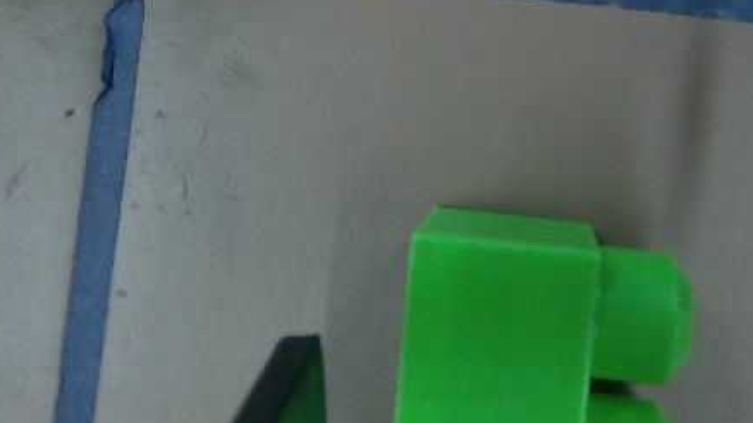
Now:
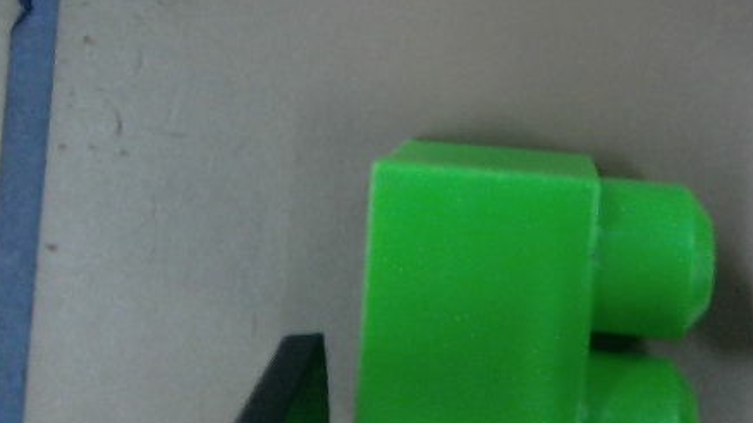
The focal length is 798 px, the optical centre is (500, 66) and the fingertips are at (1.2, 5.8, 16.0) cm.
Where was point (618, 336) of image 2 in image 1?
[611, 382]
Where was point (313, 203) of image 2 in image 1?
[351, 260]
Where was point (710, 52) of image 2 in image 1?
[693, 138]
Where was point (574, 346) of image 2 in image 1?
[576, 390]
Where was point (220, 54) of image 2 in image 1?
[275, 129]
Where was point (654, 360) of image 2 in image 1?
[641, 402]
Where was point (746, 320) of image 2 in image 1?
[719, 371]
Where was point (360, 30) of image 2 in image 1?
[395, 112]
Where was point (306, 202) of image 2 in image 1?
[345, 258]
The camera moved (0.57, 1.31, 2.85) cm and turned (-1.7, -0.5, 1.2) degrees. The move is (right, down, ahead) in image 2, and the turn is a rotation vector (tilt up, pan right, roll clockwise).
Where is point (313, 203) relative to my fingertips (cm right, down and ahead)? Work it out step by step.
Same point in image 1: (351, 260)
Lens distortion: small
Without the rotation = (351, 260) rotated by (1.7, 0.5, -1.2) degrees = (363, 238)
Parallax in x = 363 − 313 = 50 px
Pixels from centre = 363 − 500 = -137 px
Depth = (focal length × move right − pixels from centre × move ahead) / parallax = (798 × 0.57 − (-137) × 2.85) / 50 = (454.86 − (-390.45)) / 50 = 845.31 / 50 = 16.9 cm
Right of the camera = (x − centre x) × depth / focal length = (313 − 500) × 16.9 / 798 = -4.0 cm
Down from the camera = (y − centre y) × depth / focal length = (203 − 66) × 16.9 / 798 = 2.9 cm
Offset = (right, down, depth) − fingertips = (-4.0, 2.9, 16.9) − (1.2, 5.8, 16.0) = (-5.2, -2.9, 0.9) cm
Is that point where the fingertips would close? no
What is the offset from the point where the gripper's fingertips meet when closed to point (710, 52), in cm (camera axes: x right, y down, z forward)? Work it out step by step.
Same point in image 1: (693, 138)
Lens distortion: small
Without the rotation = (693, 138) rotated by (1.7, 0.5, -1.2) degrees = (701, 110)
Parallax in y = 110 − 52 = 58 px
Pixels from centre = 110 − 66 = 44 px
Depth = (focal length × move down − pixels from centre × move ahead) / parallax = (798 × 1.31 − 44 × 2.85) / 58 = (1045.38 − 125.4) / 58 = 919.98 / 58 = 15.9 cm
Right of the camera = (x − centre x) × depth / focal length = (710 − 500) × 15.9 / 798 = 4.2 cm
Down from the camera = (y − centre y) × depth / focal length = (52 − 66) × 15.9 / 798 = -0.3 cm
Offset = (right, down, depth) − fingertips = (4.2, -0.3, 15.9) − (1.2, 5.8, 16.0) = (3.0, -6.1, -0.1) cm
Is that point where the fingertips would close? no
